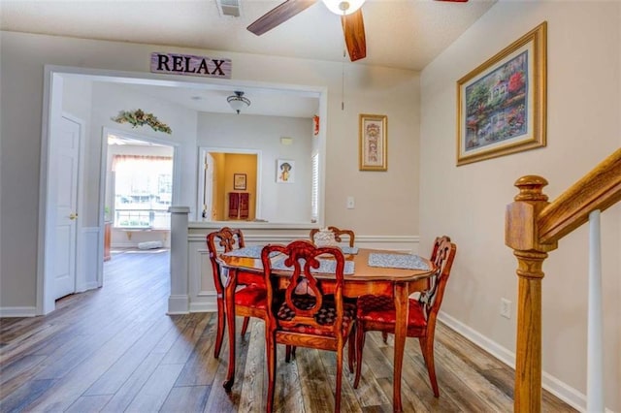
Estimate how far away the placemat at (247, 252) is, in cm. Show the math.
Edge pixels: (223, 254), (278, 253)
Actual size ≈ 37.8 cm
Size in pixels = √((278 − 223)² + (254 − 253)²) = 55 px
Focal length ≈ 290 px
Distance from the camera = focal length × actual size / size in pixels = 290 × 37.8 / 55 = 199.3 cm
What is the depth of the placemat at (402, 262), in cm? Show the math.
Edge pixels: (367, 259), (428, 263)
Actual size ≈ 38.1 cm
Size in pixels = √((428 − 367)² + (263 − 259)²) = 61 px
Distance from the camera = focal length × actual size / size in pixels = 290 × 38.1 / 61 = 181.1 cm
